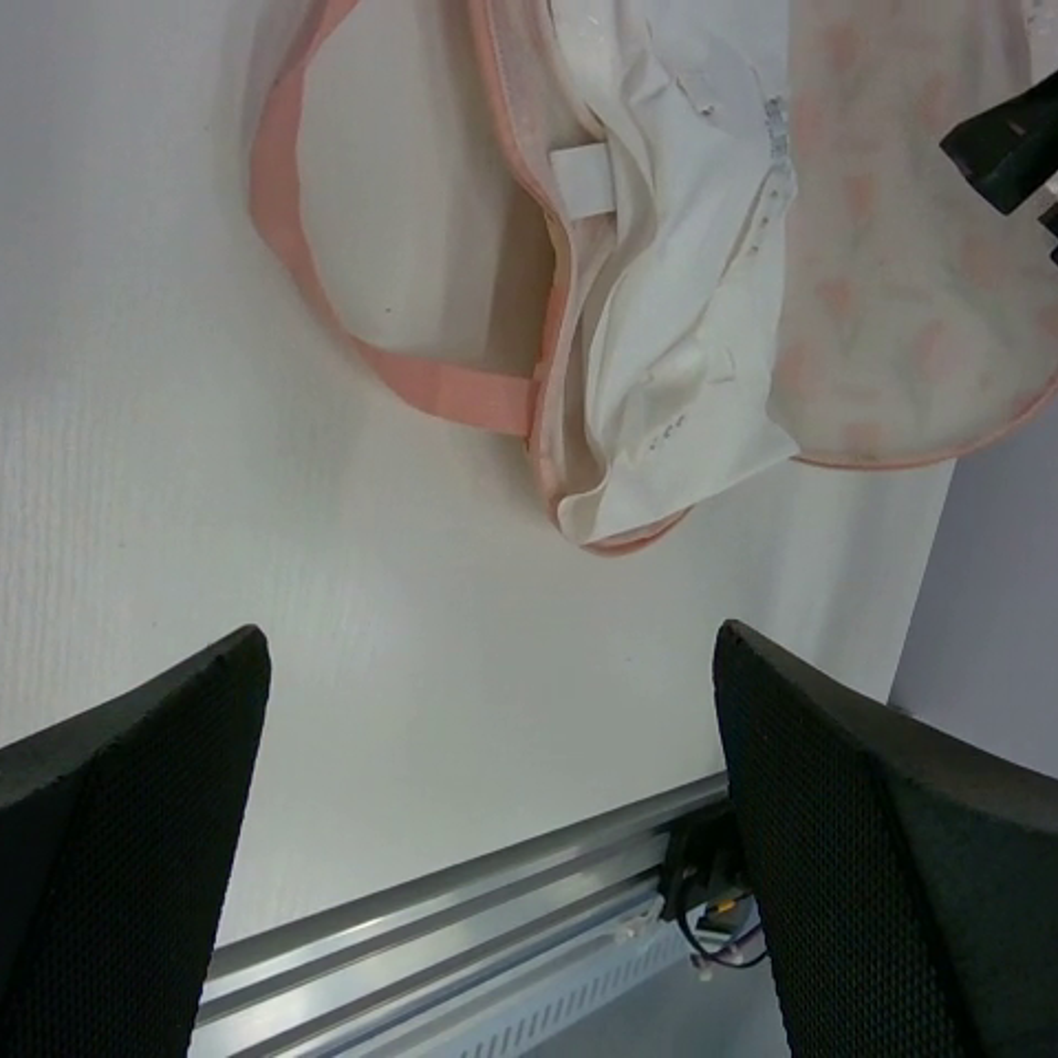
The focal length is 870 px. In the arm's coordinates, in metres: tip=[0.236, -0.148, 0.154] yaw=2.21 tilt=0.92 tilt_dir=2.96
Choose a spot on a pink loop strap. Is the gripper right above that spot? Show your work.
Pink loop strap: pixel (463, 395)
Where the gripper would land: (144, 489)
Error right in the image ≈ 0.108 m
Error up in the image ≈ 0.017 m
Image right, in the arm's axes = (cos(yaw), sin(yaw)) = (cos(2.21), sin(2.21)) = (-0.597, 0.803)
Image up, in the arm's axes = (-sin(yaw), cos(yaw)) = (-0.803, -0.597)
Move = error right · image right + error up · image up = 0.108 · (-0.597, 0.803) + 0.017 · (-0.803, -0.597) = (-0.078, 0.077) m
Target = tip + move = (0.236, -0.148) + (-0.078, 0.077) = (0.158, -0.071) m
Distance to move = √((-0.078)² + 0.077²) = 0.110 m
Lined up (within 0.02 m)? 0.110 ≥ 0.02, so no
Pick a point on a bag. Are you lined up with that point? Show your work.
Bag: pixel (708, 351)
Where the gripper would land: (144, 489)
Error right in the image ≈ 0.230 m
Error up in the image ≈ 0.025 m
Image right, in the arm's axes = (cos(yaw), sin(yaw)) = (cos(2.21), sin(2.21)) = (-0.597, 0.803)
Image up, in the arm's axes = (-sin(yaw), cos(yaw)) = (-0.803, -0.597)
Move = error right · image right + error up · image up = 0.230 · (-0.597, 0.803) + 0.025 · (-0.803, -0.597) = (-0.157, 0.170) m
Target = tip + move = (0.236, -0.148) + (-0.157, 0.170) = (0.079, 0.022) m
Distance to move = √((-0.157)² + 0.170²) = 0.231 m
Lined up (within 0.02 m)? 0.231 ≥ 0.02, so no
